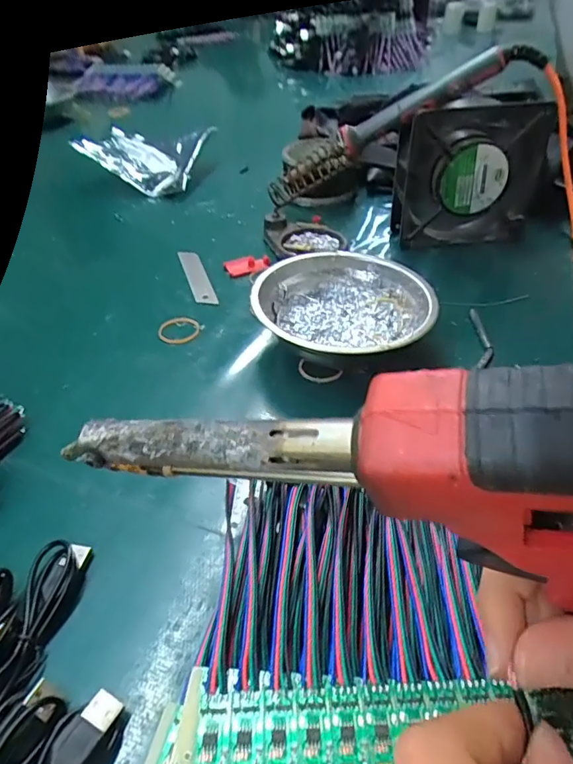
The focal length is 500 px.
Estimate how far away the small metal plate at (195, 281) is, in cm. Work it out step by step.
Edges: (185, 251), (208, 305)
Actual size ≈ 5.4 cm
Apparent size = √((208 − 185)² + (305 − 251)²) = 59 px
Depth = focal length × actual size ÷ apparent size = 500 × 5.4 ÷ 59 = 45.8 cm
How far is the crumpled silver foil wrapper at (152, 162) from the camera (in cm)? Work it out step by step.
Edges: (70, 143), (206, 143)
Actual size ≈ 18.5 cm
Apparent size = 206 − 70 = 136 px
Depth = focal length × actual size ÷ apparent size = 500 × 18.5 ÷ 136 = 68.0 cm
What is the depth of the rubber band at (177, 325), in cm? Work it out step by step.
Edges: (157, 334), (202, 328)
Actual size ≈ 3.6 cm
Apparent size = √((202 − 157)² + (334 − 328)²) = 45 px
Depth = focal length × actual size ÷ apparent size = 500 × 3.6 ÷ 45 = 40.0 cm
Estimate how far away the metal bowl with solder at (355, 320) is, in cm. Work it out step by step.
Edges: (255, 279), (429, 332)
Actual size ≈ 13.3 cm
Apparent size = √((429 − 255)² + (332 − 279)²) = 182 px
Depth = focal length × actual size ÷ apparent size = 500 × 13.3 ÷ 182 = 36.5 cm
